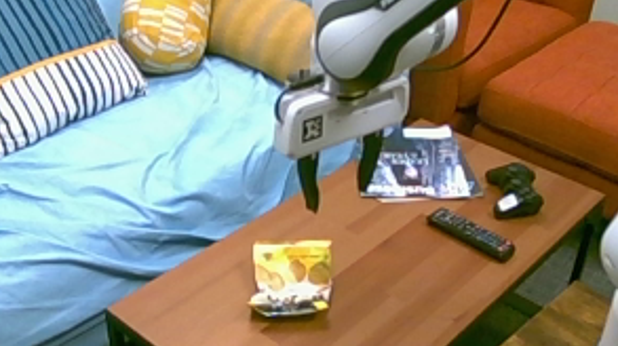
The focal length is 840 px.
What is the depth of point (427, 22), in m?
0.811
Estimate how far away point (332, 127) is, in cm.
105.0
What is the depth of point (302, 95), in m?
1.011
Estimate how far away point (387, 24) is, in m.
0.831
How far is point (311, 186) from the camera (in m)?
1.105
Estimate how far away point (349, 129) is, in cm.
107.1
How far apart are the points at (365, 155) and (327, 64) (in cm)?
27.1
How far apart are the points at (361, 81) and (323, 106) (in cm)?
15.0
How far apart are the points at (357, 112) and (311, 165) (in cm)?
8.9
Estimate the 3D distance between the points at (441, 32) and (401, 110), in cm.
20.7
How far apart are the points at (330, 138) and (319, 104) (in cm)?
5.5
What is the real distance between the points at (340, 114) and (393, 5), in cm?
24.7
